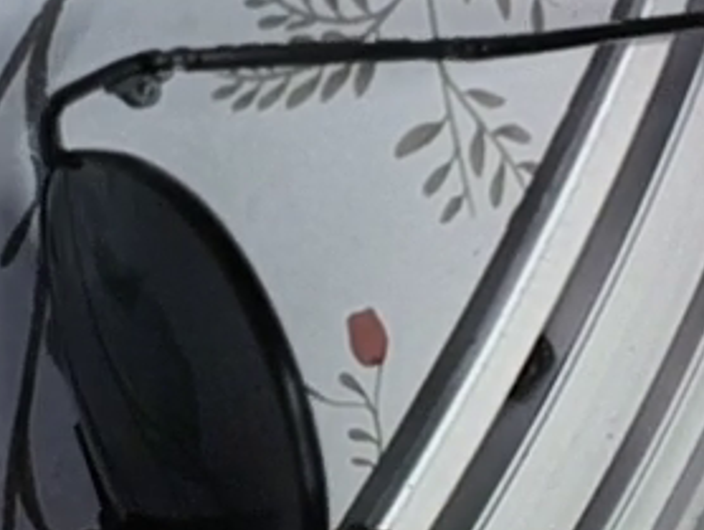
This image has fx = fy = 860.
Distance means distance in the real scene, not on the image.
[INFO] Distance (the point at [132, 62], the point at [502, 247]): 6.0 cm.
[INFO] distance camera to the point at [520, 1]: 12.2 cm.
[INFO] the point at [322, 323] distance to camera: 11.6 cm.
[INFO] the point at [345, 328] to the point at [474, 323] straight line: 2.1 cm.
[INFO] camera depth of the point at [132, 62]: 9.9 cm.
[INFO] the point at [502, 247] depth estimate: 12.7 cm.
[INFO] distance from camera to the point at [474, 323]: 12.7 cm.
